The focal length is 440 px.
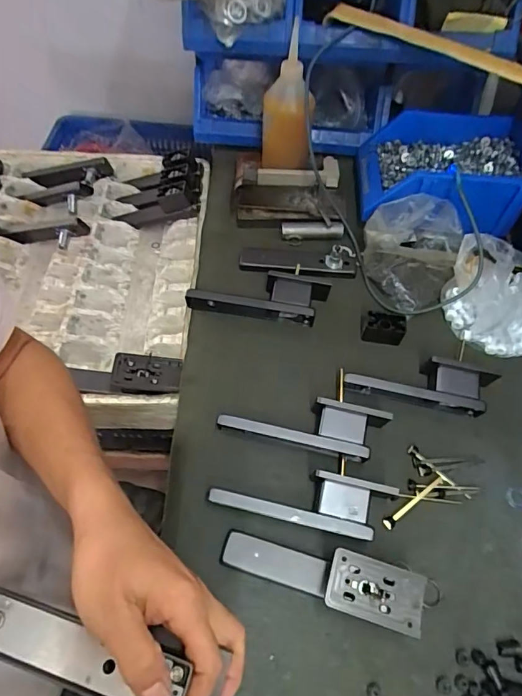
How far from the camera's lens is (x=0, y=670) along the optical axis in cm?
33.3

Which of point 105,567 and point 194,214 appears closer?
point 105,567

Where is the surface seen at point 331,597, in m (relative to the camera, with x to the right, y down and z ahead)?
(0.062, 0.217, 0.382)

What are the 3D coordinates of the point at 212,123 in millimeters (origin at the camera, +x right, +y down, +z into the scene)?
(-79, -373, 731)

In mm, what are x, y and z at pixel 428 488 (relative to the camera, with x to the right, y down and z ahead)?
(185, 154, 480)

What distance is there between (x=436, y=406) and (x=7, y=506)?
17.99 inches

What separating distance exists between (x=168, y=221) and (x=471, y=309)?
51.1 cm

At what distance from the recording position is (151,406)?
22.38 inches

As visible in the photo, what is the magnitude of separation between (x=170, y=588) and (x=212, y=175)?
0.68 metres

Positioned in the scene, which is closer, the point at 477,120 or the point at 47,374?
the point at 47,374

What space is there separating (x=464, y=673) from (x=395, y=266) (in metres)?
0.47

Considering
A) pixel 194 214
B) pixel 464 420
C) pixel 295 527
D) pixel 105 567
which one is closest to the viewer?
pixel 105 567

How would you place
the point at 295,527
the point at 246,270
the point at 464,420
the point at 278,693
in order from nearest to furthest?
the point at 278,693 < the point at 295,527 < the point at 464,420 < the point at 246,270

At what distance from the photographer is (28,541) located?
38.1cm

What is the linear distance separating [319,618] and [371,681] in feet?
0.21

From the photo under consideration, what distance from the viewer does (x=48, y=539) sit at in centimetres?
41.1

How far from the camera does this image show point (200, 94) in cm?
69.0

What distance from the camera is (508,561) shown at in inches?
17.82

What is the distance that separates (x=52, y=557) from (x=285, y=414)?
0.27m

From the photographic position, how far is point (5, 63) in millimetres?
1144

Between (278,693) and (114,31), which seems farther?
(114,31)

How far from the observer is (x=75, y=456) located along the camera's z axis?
34.8cm

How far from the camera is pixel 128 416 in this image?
0.60m
